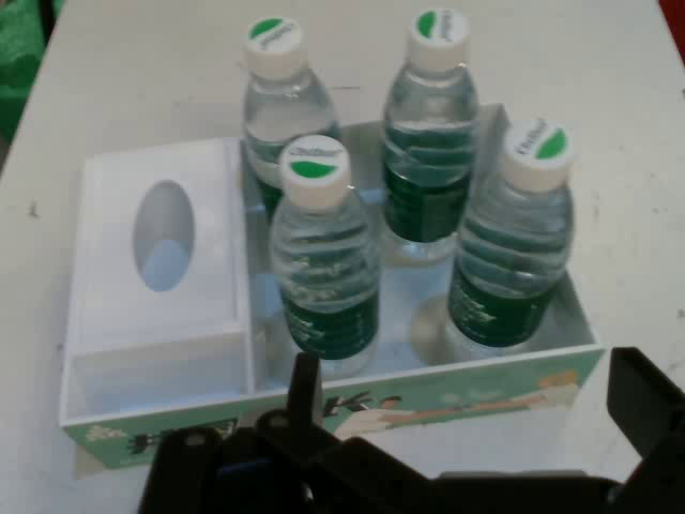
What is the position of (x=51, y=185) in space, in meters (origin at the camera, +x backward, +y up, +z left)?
(-0.555, 0.060, 0.248)

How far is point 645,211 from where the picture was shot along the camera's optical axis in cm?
49.7

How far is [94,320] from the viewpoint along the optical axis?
38.6 cm

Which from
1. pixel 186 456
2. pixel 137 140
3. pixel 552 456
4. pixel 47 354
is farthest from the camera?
pixel 137 140

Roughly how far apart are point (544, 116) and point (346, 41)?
204 mm

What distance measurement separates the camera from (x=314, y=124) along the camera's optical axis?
371 mm

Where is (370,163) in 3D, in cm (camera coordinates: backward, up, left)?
(-49.1, 7.1, -2.1)

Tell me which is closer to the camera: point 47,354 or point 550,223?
point 550,223

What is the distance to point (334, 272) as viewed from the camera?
0.334m

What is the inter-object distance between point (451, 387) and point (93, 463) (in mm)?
235

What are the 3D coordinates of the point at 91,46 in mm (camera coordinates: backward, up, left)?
(-655, 211, 252)

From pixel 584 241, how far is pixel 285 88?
0.264 meters

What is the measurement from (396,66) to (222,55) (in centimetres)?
17.1

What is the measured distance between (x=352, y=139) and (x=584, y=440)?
0.252 meters

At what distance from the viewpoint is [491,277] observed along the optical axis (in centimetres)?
34.6

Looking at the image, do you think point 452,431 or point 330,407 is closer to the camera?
point 330,407

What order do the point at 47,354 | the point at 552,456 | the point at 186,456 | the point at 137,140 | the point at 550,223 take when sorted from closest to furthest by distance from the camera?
the point at 186,456
the point at 550,223
the point at 552,456
the point at 47,354
the point at 137,140

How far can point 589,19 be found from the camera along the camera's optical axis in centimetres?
62.4

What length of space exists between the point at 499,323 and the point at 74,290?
256 mm

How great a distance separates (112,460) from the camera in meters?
0.402

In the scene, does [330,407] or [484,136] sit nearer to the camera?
[330,407]

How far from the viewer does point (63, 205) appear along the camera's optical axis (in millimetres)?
542

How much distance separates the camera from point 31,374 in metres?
0.459
